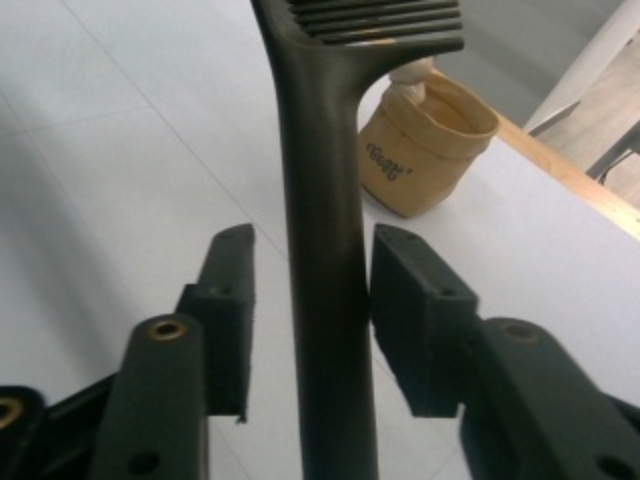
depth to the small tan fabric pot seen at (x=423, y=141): 27.6 cm
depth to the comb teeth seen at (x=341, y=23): 9.9 cm
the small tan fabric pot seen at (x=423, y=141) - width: 9.9 cm
